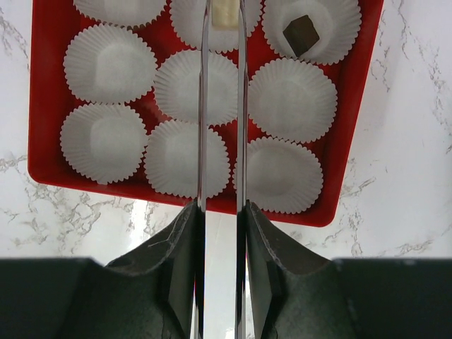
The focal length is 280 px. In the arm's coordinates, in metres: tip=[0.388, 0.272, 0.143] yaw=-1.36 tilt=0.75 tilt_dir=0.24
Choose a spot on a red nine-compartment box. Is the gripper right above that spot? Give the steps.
Red nine-compartment box: pixel (45, 106)
Spot straight below the gripper: (225, 180)
Gap right in the picture ≈ -0.145 m
Gap up in the picture ≈ 0.064 m
Picture right, in the arm's axes = (cos(yaw), sin(yaw)) = (cos(-1.36), sin(-1.36)) = (0.209, -0.978)
Picture up, in the arm's axes = (-sin(yaw), cos(yaw)) = (0.978, 0.209)
Move = gap right × picture right + gap up × picture up = -0.145 × (0.209, -0.978) + 0.064 × (0.978, 0.209) = (0.032, 0.155) m
Target = tip + move = (0.388, 0.272) + (0.032, 0.155) = (0.420, 0.427) m
Distance to move = √(0.032² + 0.155²) = 0.158 m
Lined up (within 0.02 m)? 0.158 ≥ 0.02, so no
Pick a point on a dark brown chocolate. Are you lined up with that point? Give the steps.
Dark brown chocolate: pixel (301, 34)
Spot straight below the gripper: (225, 180)
Gap right in the picture ≈ 0.064 m
Gap up in the picture ≈ 0.123 m
Picture right, in the arm's axes = (cos(yaw), sin(yaw)) = (cos(-1.36), sin(-1.36)) = (0.209, -0.978)
Picture up, in the arm's axes = (-sin(yaw), cos(yaw)) = (0.978, 0.209)
Move = gap right × picture right + gap up × picture up = 0.064 × (0.209, -0.978) + 0.123 × (0.978, 0.209) = (0.134, -0.037) m
Target = tip + move = (0.388, 0.272) + (0.134, -0.037) = (0.522, 0.235) m
Distance to move = √(0.134² + (-0.037)²) = 0.139 m
Lined up (within 0.02 m)? 0.139 ≥ 0.02, so no
